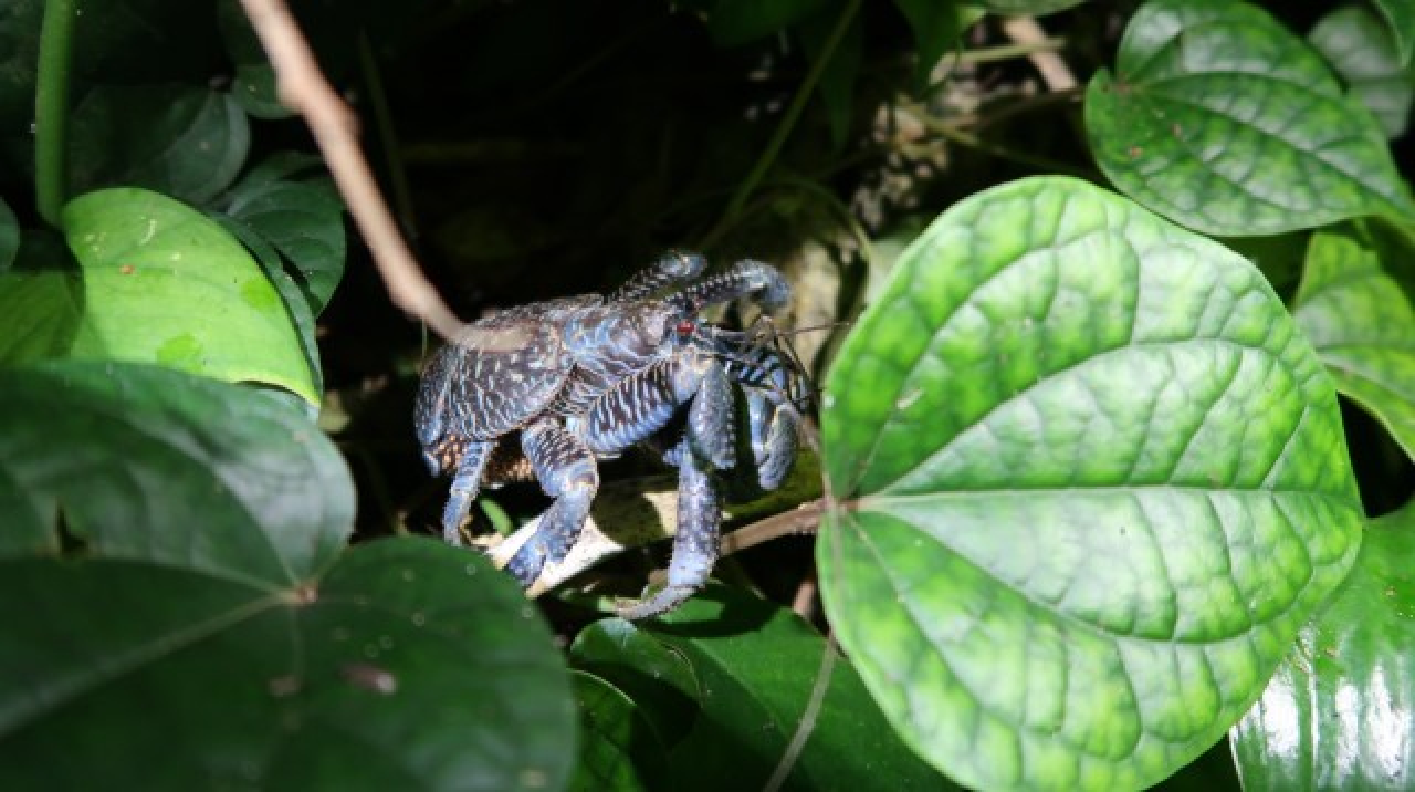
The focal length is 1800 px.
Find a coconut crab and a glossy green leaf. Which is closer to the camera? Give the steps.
Coconut crab: at (613, 408), depth ≈ 68.6 cm
Glossy green leaf: at (166, 295), depth ≈ 60.7 cm
Depths: 60.7 < 68.6
Closer to the camera: glossy green leaf
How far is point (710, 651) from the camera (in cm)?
66.4
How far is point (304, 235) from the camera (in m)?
0.705
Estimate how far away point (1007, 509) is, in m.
0.580
